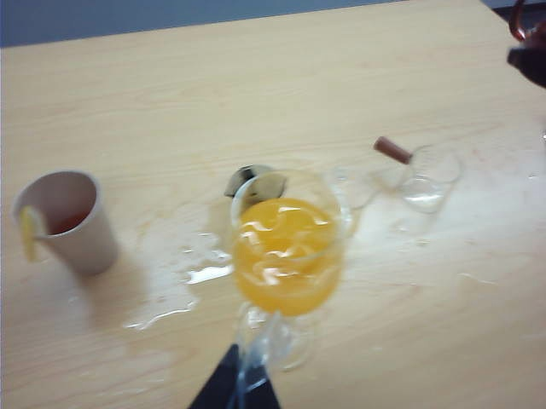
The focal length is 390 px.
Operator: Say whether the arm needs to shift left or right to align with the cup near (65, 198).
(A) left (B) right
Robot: A
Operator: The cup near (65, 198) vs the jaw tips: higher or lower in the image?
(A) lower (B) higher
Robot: B
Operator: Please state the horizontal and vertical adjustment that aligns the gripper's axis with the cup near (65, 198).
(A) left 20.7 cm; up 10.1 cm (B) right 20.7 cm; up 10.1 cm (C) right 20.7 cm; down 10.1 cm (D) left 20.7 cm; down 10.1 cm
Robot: D
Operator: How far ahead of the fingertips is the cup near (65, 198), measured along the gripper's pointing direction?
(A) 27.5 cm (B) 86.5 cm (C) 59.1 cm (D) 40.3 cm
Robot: A
